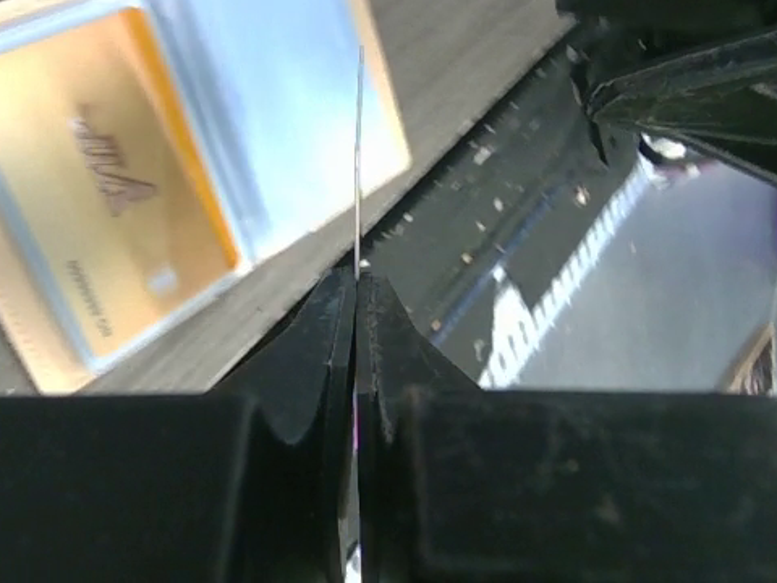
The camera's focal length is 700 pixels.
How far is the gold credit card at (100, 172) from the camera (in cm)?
19.6
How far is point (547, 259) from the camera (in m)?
0.38
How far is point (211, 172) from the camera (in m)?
0.22
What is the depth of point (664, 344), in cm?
51.5
